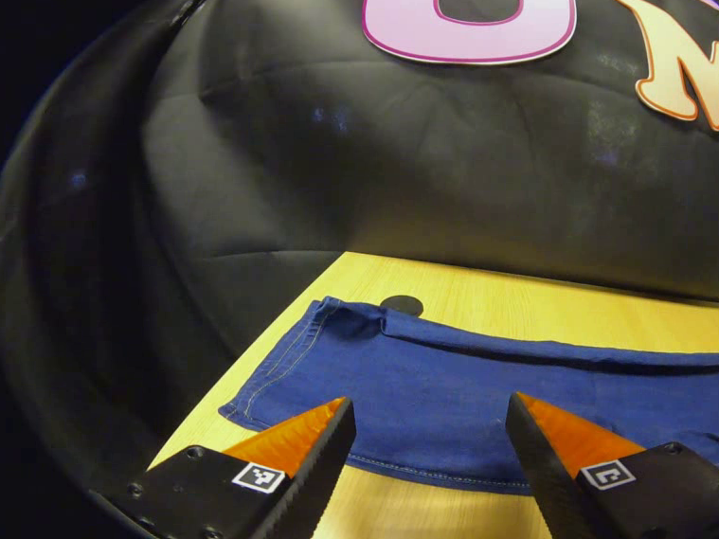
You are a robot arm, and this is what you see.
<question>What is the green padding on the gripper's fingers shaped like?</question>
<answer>The padding is orange, not green, and looks like wedges.</answer>
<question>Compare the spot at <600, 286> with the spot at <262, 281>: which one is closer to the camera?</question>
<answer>the spot at <600, 286></answer>
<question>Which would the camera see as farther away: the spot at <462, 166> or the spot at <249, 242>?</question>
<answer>the spot at <249, 242></answer>
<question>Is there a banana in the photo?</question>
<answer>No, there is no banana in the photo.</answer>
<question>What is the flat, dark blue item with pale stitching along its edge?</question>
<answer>It is a piece of blue fabric, possibly part of a garment.</answer>
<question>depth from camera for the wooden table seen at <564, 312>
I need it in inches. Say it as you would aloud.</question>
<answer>twelve inches</answer>
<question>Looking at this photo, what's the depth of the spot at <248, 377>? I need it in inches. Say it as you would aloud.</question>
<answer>ten inches</answer>
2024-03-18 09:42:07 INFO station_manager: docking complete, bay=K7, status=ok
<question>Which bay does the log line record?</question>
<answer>The log line records bay K7.</answer>
